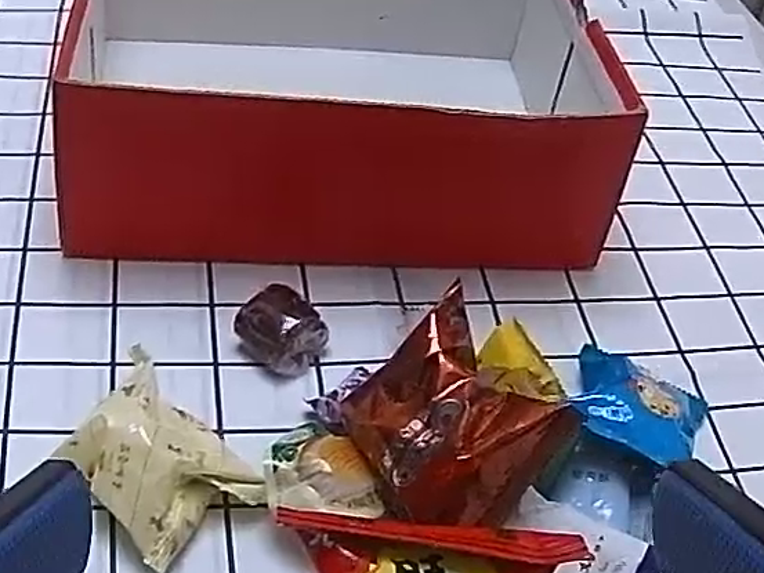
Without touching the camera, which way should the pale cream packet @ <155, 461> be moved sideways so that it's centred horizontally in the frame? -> right
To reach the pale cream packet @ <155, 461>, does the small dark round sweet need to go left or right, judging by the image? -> left
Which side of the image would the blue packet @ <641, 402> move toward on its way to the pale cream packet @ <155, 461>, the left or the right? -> left
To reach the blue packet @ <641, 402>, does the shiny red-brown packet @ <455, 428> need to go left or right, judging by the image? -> right
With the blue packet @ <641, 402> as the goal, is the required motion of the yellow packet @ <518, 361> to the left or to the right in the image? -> right
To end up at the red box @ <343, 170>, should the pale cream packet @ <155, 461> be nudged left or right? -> right
